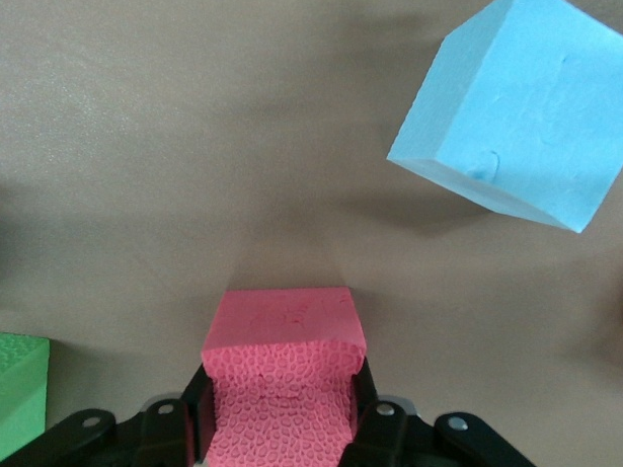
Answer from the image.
| closest between the spot at pixel x=320, y=424 and the spot at pixel x=367, y=162 | spot at pixel x=320, y=424 |
| measured distance the spot at pixel x=202, y=131 to the spot at pixel x=120, y=315 (centimeters) | 9.6 |
| the spot at pixel x=337, y=229 z-depth (centimeters) | 18.6 |
| range to the spot at pixel x=323, y=89 (centimeters) | 17.4 |
| distance from the spot at pixel x=320, y=424 to the spot at pixel x=297, y=158 (centimeters) | 11.1 |
| the spot at pixel x=120, y=315 distance to camera (centimeters) | 18.7 |
